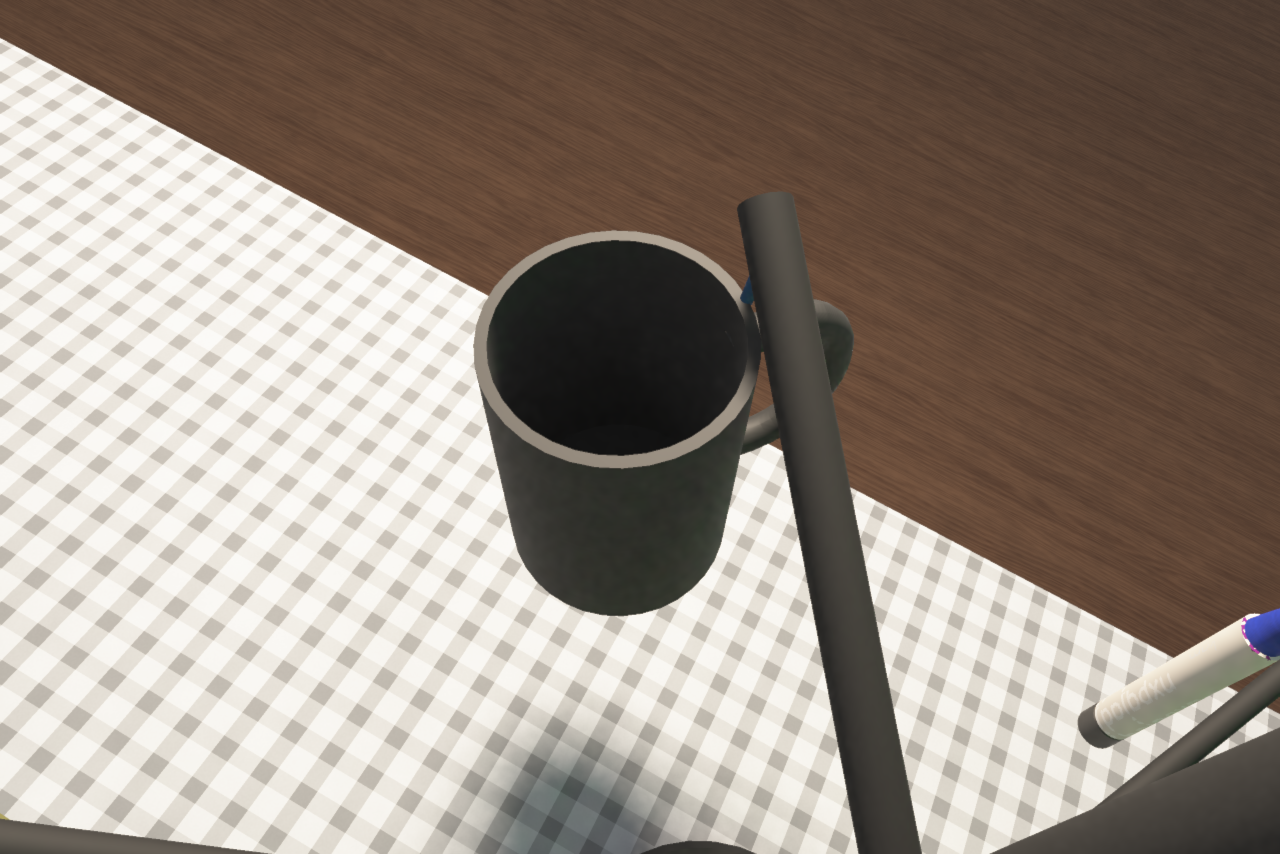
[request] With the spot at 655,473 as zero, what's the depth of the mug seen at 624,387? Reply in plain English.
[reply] 85 millimeters farther.
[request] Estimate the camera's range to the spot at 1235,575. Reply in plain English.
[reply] Approximately 1590 millimeters.
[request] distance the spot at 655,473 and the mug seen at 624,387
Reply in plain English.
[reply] That's roughly 88 millimeters.
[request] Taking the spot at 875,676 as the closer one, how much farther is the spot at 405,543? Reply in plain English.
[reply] That's about 212 millimeters.
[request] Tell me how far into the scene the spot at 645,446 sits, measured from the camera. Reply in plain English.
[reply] 319 millimeters, roughly.
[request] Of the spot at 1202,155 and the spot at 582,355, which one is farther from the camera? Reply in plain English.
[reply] The spot at 1202,155 is the farther one.
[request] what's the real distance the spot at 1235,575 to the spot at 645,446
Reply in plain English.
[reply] ~1599 millimeters
